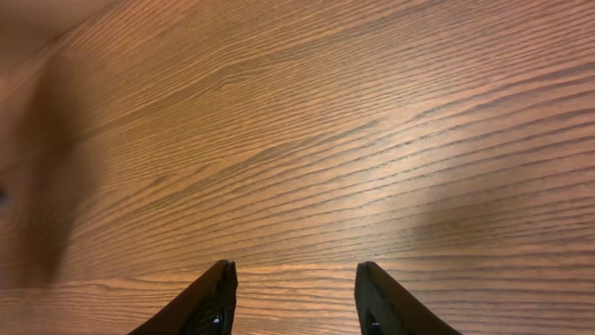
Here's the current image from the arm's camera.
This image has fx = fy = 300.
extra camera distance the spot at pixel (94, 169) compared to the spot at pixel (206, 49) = 81 mm.
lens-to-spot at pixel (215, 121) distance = 340 mm.
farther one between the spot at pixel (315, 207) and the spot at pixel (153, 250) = The spot at pixel (153, 250).
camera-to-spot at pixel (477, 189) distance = 236 mm.
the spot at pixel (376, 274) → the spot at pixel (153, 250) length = 367 mm.
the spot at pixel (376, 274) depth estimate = 80 mm.
